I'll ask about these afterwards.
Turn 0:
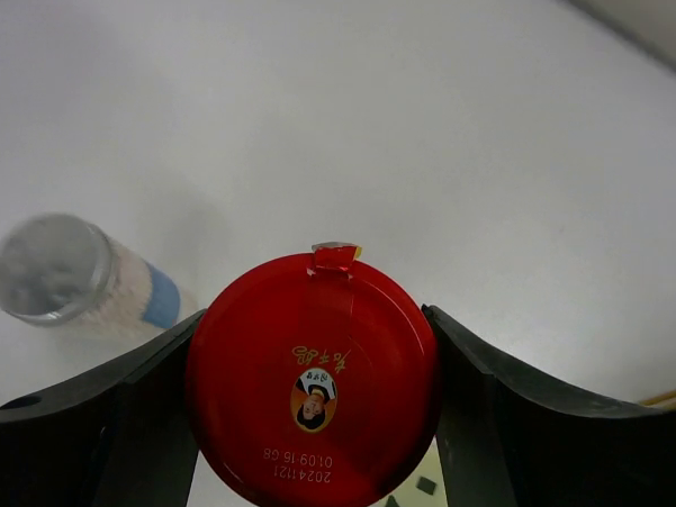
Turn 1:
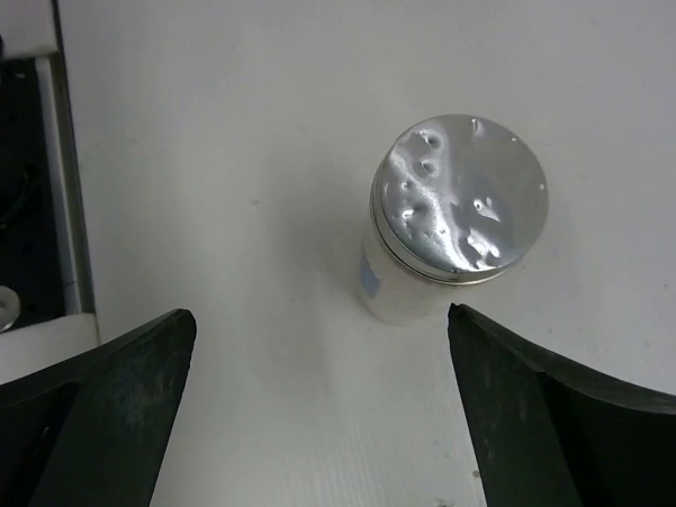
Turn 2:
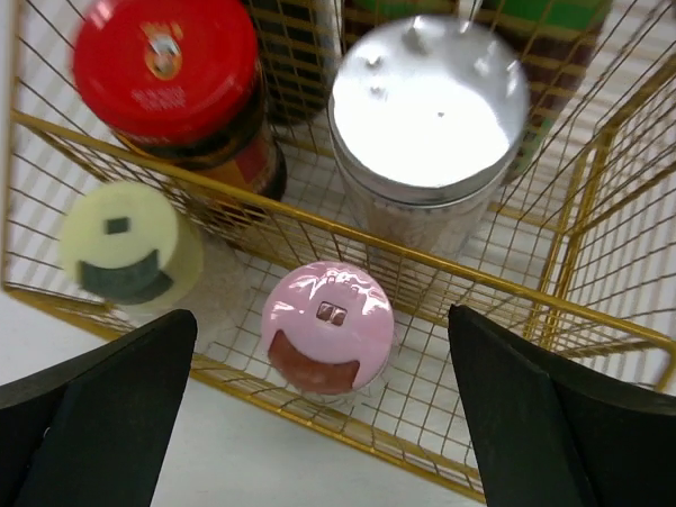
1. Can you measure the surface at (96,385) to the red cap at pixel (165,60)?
Roughly 11 centimetres
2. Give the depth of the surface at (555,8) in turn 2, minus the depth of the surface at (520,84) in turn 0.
-29 centimetres
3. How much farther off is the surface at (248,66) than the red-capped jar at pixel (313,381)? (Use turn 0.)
Roughly 33 centimetres
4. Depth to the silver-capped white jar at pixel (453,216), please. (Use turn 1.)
Roughly 14 centimetres
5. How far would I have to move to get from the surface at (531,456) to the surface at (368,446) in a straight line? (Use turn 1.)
Roughly 19 centimetres
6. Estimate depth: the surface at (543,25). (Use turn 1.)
Roughly 34 centimetres
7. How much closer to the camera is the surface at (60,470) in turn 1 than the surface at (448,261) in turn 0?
29 centimetres
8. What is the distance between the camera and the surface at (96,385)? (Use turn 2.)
Roughly 9 centimetres
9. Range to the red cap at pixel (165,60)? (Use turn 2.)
Roughly 15 centimetres
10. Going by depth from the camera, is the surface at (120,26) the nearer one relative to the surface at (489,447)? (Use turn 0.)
No
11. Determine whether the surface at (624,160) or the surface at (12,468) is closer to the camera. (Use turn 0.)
The surface at (12,468)
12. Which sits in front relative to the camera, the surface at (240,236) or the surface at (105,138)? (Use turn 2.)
The surface at (240,236)
